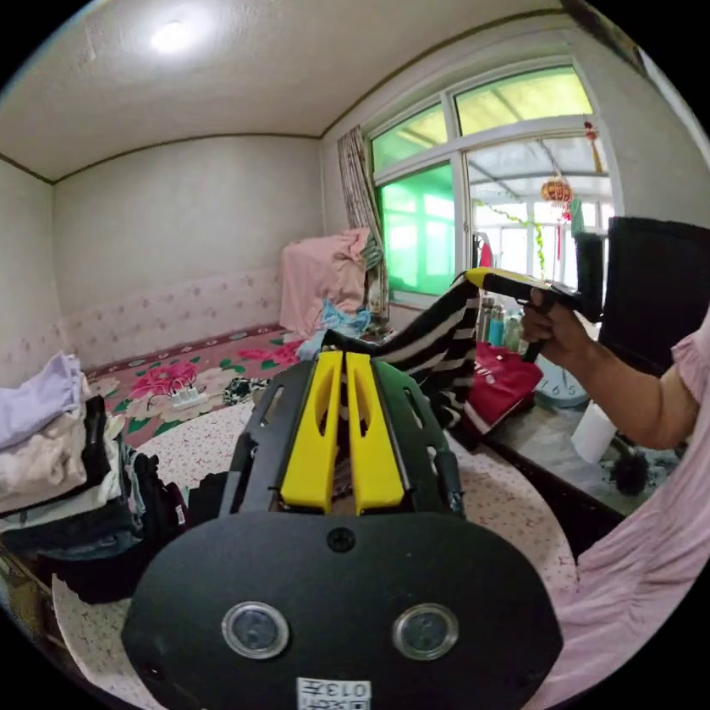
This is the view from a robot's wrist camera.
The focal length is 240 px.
Which has the larger depth value, the surface at (178, 494) or the surface at (451, 225)? Format: JSON
=> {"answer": "surface at (451, 225)"}
Now find how far the surface at (264, 259) is from the surface at (158, 487). (Unit: inches) Format: JSON
=> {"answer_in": 90.6}
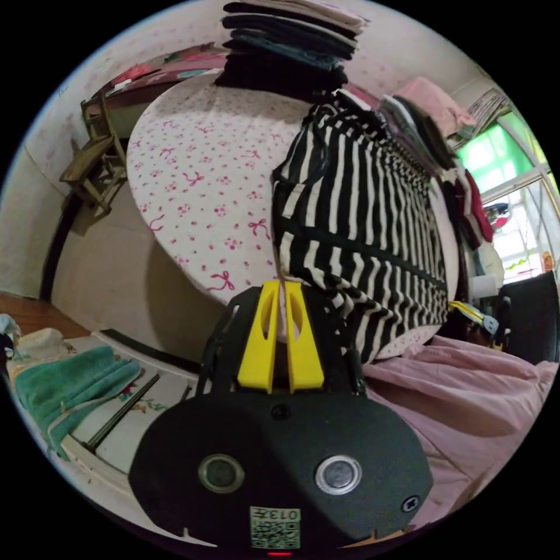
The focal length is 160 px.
Which has the larger depth value, the surface at (157, 366) or the surface at (266, 413)? Format: JSON
=> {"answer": "surface at (157, 366)"}
Now find how far the surface at (313, 213) is from the surface at (157, 366). (Unit: inches) Format: JSON
=> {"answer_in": 31.3}
